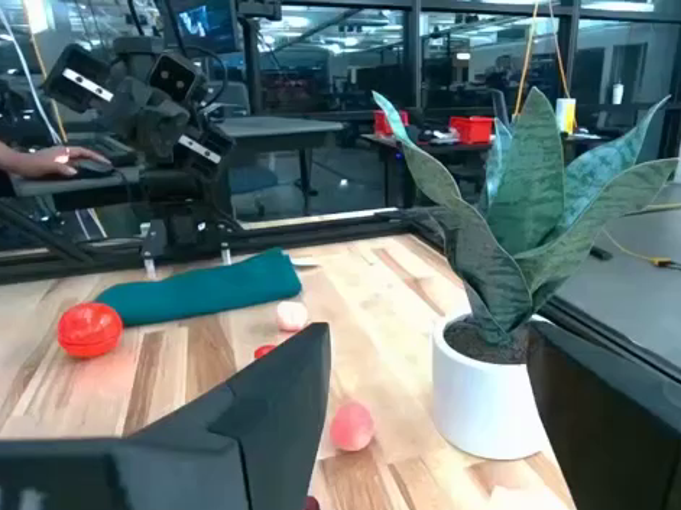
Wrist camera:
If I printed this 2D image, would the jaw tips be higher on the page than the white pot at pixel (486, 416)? yes
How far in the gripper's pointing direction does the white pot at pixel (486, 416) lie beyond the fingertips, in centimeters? 15.9
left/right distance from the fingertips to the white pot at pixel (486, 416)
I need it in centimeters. 5.3 to the right
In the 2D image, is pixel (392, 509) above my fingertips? no
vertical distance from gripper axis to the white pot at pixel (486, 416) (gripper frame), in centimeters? 15.0 down
